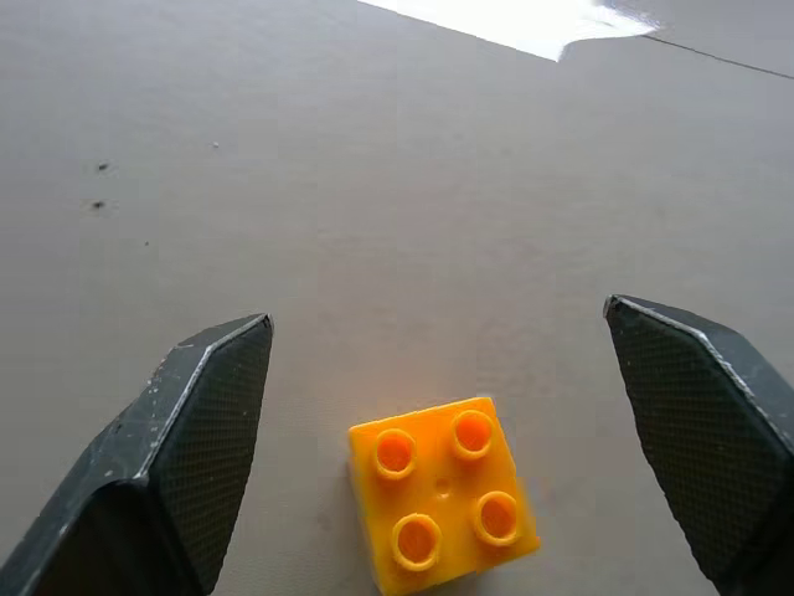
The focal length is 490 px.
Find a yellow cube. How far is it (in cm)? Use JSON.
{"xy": [441, 493], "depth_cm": 10.4}
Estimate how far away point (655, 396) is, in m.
0.08
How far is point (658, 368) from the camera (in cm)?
8.2
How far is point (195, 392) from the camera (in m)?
0.07
